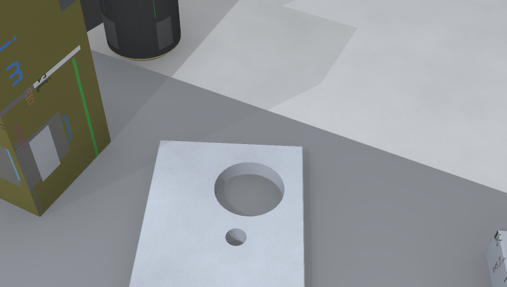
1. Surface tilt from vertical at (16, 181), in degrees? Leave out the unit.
0
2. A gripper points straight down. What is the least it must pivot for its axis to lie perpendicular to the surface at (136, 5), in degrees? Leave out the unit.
90
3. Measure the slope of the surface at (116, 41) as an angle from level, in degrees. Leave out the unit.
90
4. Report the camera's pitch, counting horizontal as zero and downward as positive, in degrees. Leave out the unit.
46
